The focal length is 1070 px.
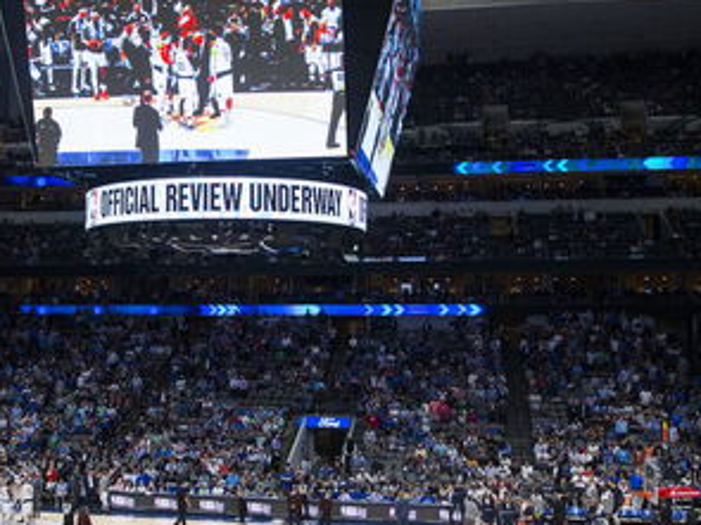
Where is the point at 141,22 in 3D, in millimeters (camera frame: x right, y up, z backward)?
(-4429, 5080, -22596)

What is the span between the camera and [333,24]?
22.2 m

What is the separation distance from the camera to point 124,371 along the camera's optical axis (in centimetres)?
4375

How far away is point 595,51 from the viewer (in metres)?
58.4

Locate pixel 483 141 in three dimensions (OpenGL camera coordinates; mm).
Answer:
(6335, 5809, -52643)

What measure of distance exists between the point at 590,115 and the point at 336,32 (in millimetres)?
33042

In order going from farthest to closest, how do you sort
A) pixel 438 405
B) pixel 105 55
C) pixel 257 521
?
1. pixel 438 405
2. pixel 257 521
3. pixel 105 55

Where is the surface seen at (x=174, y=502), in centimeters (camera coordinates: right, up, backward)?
(-541, -740, -3256)

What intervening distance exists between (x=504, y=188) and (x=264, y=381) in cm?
1592

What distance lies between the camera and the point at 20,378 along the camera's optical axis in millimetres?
42774

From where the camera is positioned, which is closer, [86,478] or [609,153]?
[86,478]

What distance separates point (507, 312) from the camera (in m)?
47.4

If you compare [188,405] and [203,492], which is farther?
[188,405]

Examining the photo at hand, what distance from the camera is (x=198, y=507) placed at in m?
32.6

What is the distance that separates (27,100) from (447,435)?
1986 cm

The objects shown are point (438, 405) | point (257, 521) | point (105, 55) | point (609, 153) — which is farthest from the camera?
point (609, 153)

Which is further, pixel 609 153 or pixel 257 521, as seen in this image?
pixel 609 153

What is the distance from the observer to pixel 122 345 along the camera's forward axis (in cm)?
4636

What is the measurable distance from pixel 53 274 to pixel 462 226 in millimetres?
18884

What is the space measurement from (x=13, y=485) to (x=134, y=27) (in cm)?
1492

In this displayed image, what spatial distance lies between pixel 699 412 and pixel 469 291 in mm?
12407

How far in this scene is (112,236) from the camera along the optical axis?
980 inches

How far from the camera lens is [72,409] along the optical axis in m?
40.0
